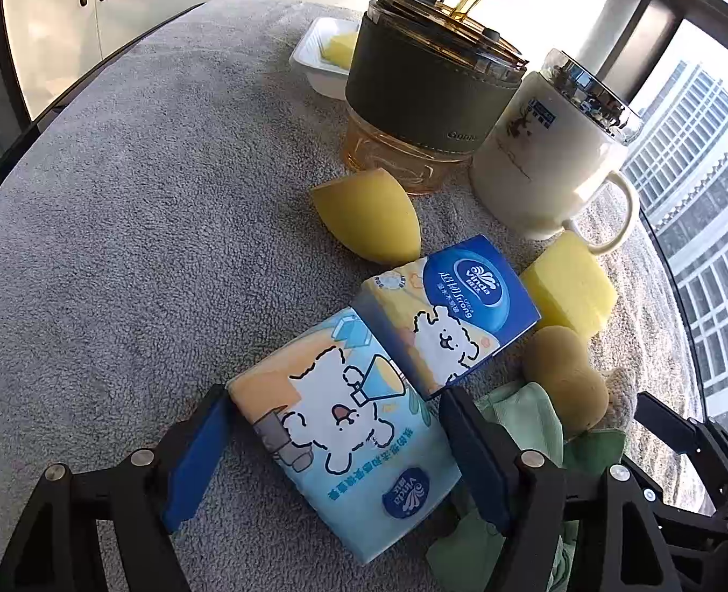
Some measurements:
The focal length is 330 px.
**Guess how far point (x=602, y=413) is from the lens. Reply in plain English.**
It's 116 mm away.

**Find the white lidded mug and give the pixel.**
(x=549, y=159)

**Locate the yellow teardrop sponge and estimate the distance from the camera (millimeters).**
(x=371, y=213), 137 mm

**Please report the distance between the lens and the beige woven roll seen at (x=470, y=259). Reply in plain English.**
I don't see any beige woven roll in this image.

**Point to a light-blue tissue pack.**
(x=350, y=434)

